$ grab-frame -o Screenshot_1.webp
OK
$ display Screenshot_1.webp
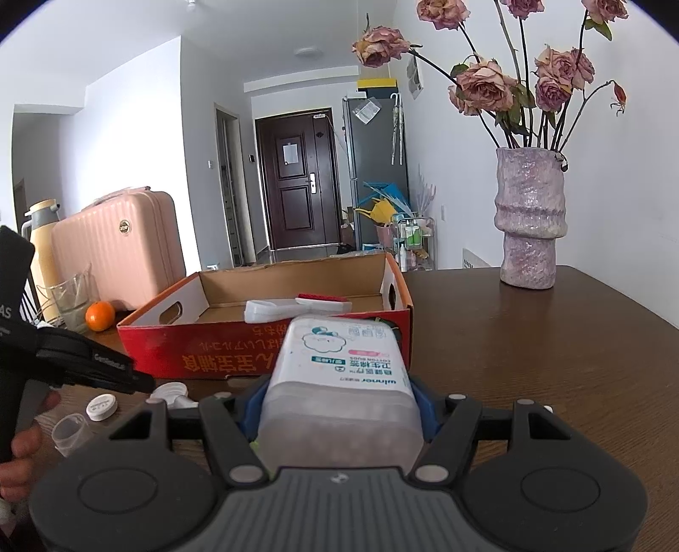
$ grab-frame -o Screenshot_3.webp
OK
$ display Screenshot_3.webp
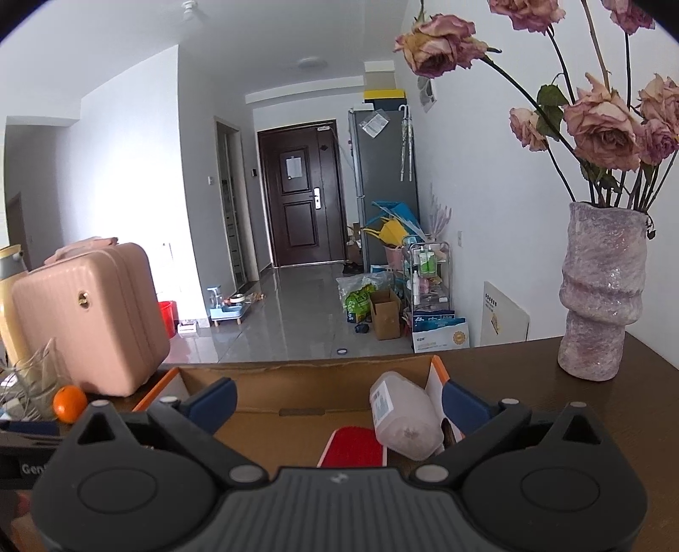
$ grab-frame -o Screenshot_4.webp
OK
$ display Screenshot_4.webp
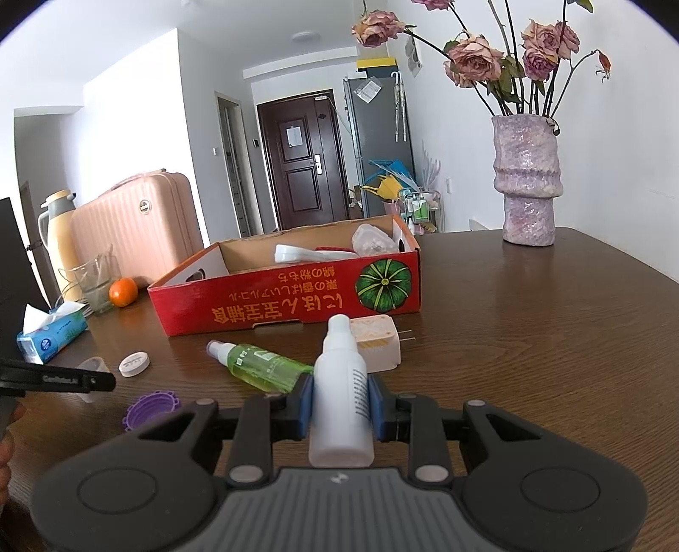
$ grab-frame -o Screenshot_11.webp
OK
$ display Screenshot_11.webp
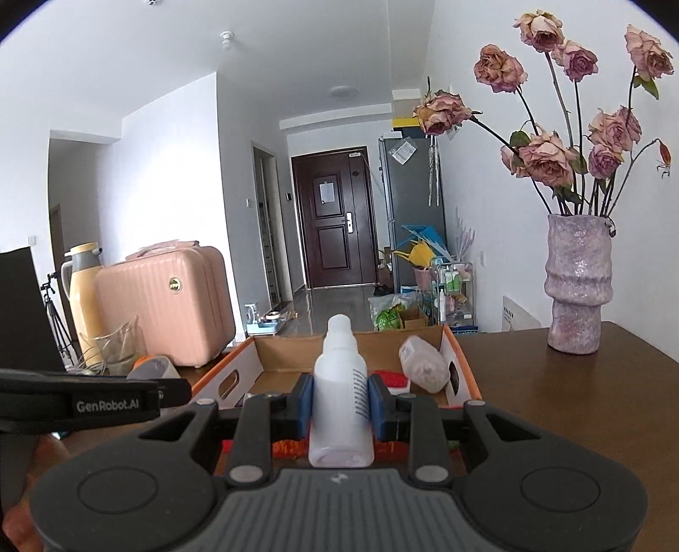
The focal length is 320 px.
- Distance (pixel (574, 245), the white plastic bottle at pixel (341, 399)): 48.9 cm
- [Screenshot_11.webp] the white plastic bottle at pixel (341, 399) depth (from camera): 11.9 cm
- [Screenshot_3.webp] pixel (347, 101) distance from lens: 383.2 cm
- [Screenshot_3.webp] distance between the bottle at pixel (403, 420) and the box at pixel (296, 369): 14.3 cm
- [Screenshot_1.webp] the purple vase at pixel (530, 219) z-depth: 42.9 cm
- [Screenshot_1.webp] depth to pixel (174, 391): 27.3 cm
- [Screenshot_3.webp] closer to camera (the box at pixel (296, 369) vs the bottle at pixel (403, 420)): the bottle
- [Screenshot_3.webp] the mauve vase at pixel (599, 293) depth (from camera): 29.9 cm
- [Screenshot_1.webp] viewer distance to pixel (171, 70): 200.1 cm
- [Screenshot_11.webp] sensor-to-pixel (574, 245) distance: 40.1 cm
